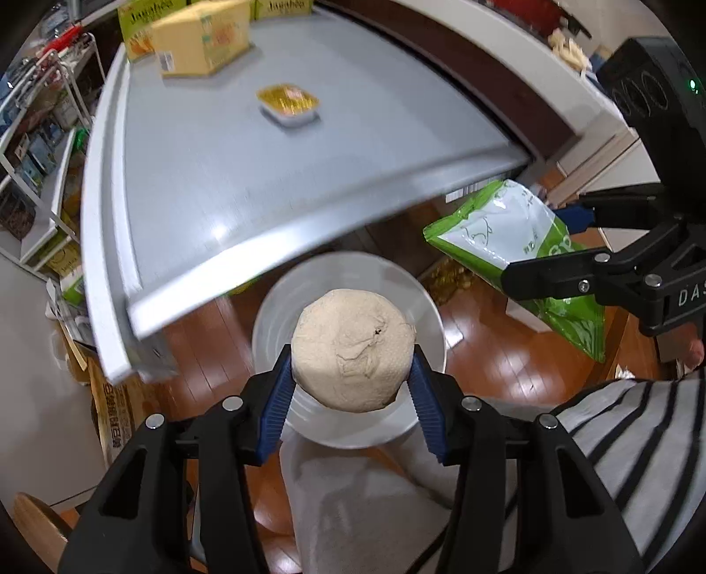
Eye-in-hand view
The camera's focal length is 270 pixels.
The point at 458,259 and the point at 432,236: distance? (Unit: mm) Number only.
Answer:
17
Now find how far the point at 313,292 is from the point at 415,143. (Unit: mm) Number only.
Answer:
302
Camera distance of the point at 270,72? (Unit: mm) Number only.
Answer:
199
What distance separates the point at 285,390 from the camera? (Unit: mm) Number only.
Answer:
95
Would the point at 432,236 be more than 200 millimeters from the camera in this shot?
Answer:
No
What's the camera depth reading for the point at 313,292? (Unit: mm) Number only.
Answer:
444
